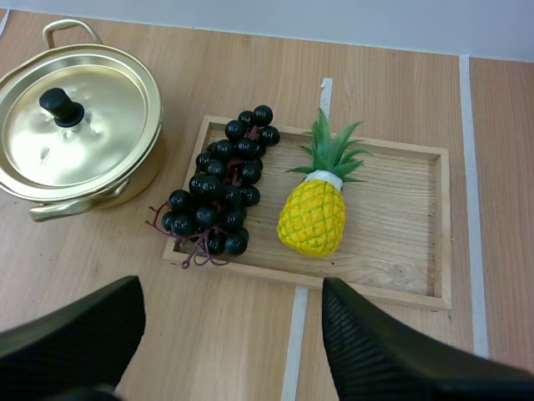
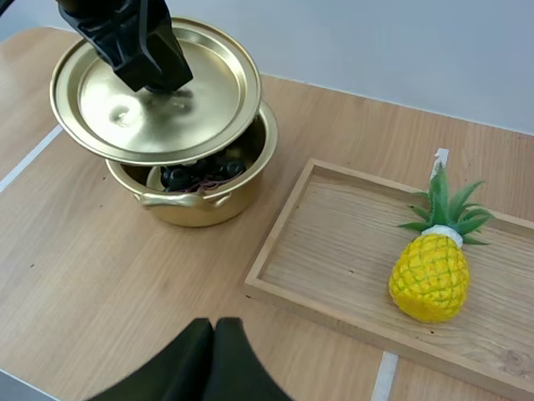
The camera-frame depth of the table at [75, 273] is 396mm.
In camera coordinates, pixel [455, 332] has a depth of 337mm.
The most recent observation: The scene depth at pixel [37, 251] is 414mm.
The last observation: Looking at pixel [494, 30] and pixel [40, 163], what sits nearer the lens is pixel [494, 30].
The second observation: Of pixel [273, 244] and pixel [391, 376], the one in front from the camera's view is pixel [391, 376].
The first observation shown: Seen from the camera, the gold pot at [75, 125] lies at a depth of 290mm.
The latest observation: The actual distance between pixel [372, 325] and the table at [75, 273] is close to 277mm.
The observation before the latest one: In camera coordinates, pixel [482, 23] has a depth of 358mm.
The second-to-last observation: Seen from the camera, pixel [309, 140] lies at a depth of 348mm.
